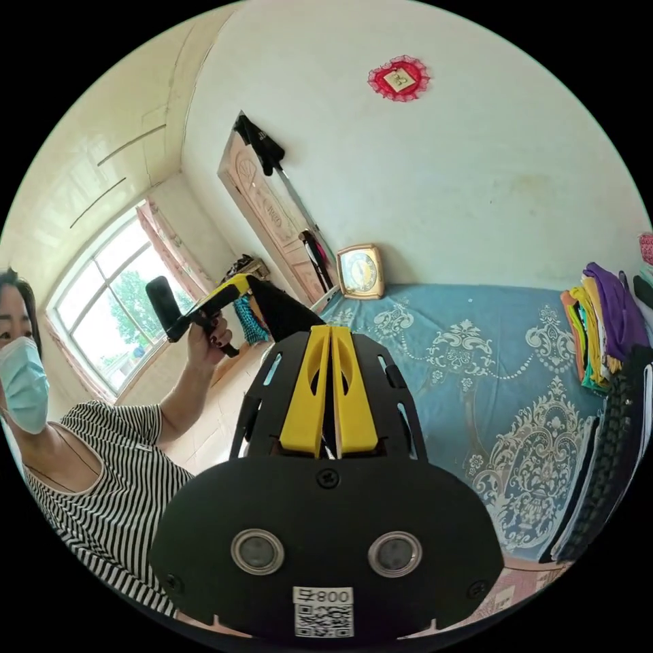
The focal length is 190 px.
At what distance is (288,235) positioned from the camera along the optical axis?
1.863 m

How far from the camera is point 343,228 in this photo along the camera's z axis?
1.302m

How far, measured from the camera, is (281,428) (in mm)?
63

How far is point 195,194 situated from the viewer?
2408mm

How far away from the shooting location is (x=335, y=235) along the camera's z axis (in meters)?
1.405

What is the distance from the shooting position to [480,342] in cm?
66.1

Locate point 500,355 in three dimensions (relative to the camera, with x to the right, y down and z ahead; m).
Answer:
(0.672, 0.088, 0.567)

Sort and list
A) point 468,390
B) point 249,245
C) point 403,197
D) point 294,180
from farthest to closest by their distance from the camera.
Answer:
point 249,245
point 294,180
point 403,197
point 468,390

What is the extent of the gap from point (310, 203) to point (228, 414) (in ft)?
8.797

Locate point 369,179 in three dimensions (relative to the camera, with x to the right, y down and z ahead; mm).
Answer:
(233, -888, 891)

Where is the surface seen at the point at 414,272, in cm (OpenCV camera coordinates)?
(56.8, -40.4, 117.2)

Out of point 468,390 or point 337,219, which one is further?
point 337,219

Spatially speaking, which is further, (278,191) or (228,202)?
(228,202)

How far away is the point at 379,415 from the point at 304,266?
86.65 inches

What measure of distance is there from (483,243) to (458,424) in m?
0.862

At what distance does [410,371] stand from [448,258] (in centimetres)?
70.5

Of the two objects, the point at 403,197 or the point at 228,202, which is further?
the point at 228,202

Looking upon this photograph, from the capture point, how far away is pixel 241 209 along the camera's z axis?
1.953 m

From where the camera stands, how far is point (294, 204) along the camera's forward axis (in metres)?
1.378

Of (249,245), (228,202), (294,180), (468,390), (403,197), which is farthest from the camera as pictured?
(249,245)

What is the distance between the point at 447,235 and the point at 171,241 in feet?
12.478

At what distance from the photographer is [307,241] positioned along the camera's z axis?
1.534 m

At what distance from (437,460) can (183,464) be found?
3157 mm
